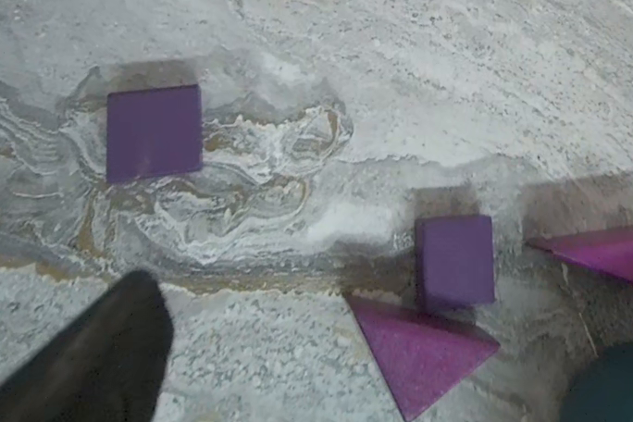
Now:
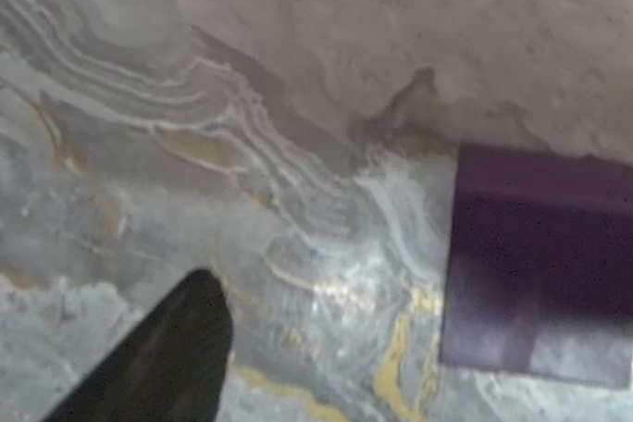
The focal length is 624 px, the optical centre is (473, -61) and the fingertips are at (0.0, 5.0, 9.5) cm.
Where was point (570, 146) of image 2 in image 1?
[169, 85]
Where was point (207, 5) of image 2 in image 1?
out of view
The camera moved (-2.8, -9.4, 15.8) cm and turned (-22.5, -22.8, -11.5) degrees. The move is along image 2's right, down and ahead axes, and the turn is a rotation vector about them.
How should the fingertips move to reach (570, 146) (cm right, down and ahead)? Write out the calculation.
Same point in image 1: (169, 85)
Lens distortion: small
With the camera's turn undone = (169, 85) rotated by (22.5, 22.8, 11.5) degrees = (443, -201)
Parallax in y = -201 - 146 = -347 px
Pixels from centre = -201 - (-61) = -140 px
Depth = (focal length * move down - pixels from centre * move ahead) / parallax = (624 * (-9.4) - (-140) * 15.8) / (-347) = (-5865.6 - (-2212)) / (-347) = -3653.6 / (-347) = 10.5 cm
Right of the camera: about 1.6 cm
Down from the camera: about 3.3 cm
Offset = (right, down, depth) - fingertips = (1.6, 3.3, 10.5) - (0.0, 5.0, 9.5) = (1.6, -1.7, 1.0) cm
If I closed now, would that point be between the fingertips? no
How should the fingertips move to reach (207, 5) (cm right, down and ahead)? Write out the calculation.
Same point in image 1: out of view, so can't triangulate
Depth by eye: about 10.4 cm
Right of the camera = (x - centre x) * depth / focal length = (207 - 473) * 10.4 / 624 = -4.4 cm
Down from the camera = (y - centre y) * depth / focal length = (5 - (-61)) * 10.4 / 624 = 1.1 cm
Offset = (right, down, depth) - fingertips = (-4.4, 1.1, 10.4) - (0.0, 5.0, 9.5) = (-4.4, -3.9, 0.9) cm
If I closed now, would that point be between the fingertips? no
